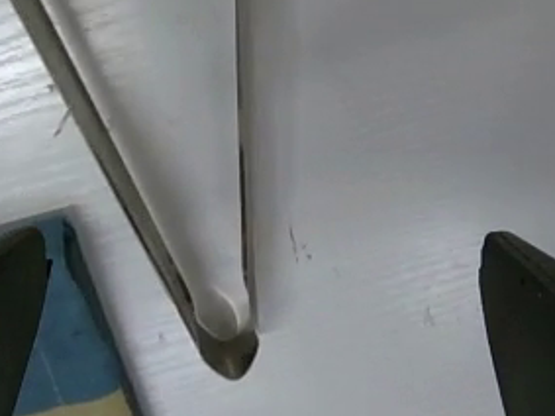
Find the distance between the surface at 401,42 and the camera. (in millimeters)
Around 242 mm
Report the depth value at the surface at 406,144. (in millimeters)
Around 253 mm
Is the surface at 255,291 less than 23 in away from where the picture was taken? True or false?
True
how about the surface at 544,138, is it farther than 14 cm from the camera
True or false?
True
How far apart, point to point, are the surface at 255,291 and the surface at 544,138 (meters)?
Around 0.110 m
